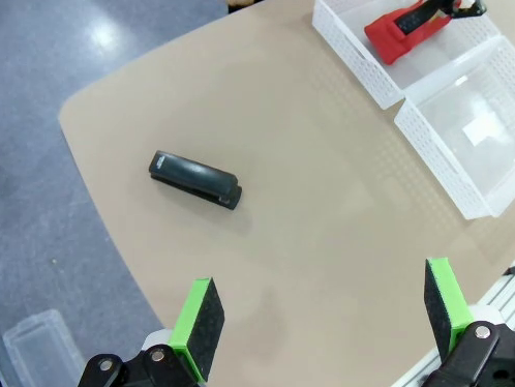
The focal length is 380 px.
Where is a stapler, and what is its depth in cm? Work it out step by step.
Pixel: (195, 179)
Endpoints: (152, 160), (240, 195)
Apparent span = √((240 − 152)² + (195 − 160)²) = 95 px
Physical span ≈ 11.9 cm
Depth = focal length × physical span / apparent span = 380 × 11.9 / 95 = 47.6 cm
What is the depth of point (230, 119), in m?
0.522
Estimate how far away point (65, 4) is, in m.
1.590
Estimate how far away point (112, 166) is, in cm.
47.3
